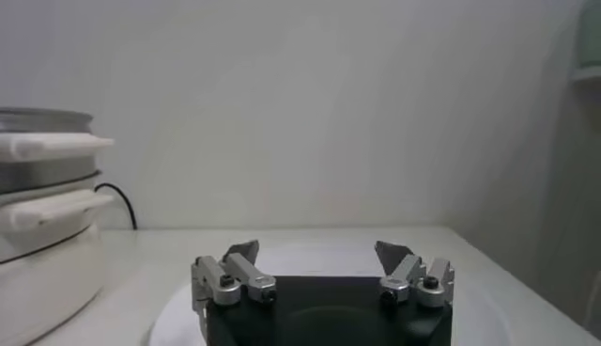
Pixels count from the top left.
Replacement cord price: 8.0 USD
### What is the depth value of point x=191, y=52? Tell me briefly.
It's roughly 58.4 centimeters from the lens.

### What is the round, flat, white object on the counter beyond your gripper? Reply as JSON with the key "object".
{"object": "plate"}

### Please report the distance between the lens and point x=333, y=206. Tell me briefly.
The depth is 62.3 centimeters.

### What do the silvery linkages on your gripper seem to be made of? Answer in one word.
Metal

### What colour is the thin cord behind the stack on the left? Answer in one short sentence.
The cord is black.

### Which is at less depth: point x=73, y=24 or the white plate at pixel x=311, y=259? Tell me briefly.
The white plate at pixel x=311, y=259 is nearer.

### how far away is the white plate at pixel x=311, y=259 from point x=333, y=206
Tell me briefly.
Best guess: 21.1 centimeters.

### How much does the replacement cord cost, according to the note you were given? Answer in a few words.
8.0 USD

